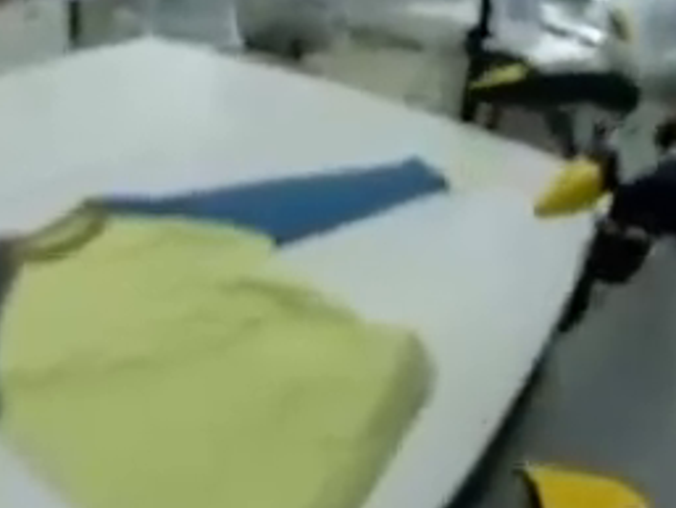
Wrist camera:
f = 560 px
Question: Estimate the real-world distance between the surface at <453, 143> and the surface at <324, 32>.
Answer: Approx. 123.8 inches.

Question: How far do you reckon the surface at <295, 19> is from the surface at <440, 456>?
Answer: Approx. 147.4 inches.

Question: Where along the depth axis is the surface at <440, 456>, counting from the camera?
Answer: Approx. 15.0 inches.

Question: How far does the surface at <117, 361> sit from the surface at <143, 467>?
Answer: Approx. 4.1 inches.

Question: Please tell me the depth of the surface at <324, 32> as seen from the camera.
Answer: Approx. 147.1 inches.

Question: camera to the surface at <295, 19> distance pls
Answer: Approx. 144.3 inches.

Question: Estimate the distance from the camera to the surface at <453, 143>.
Answer: Approx. 35.9 inches.

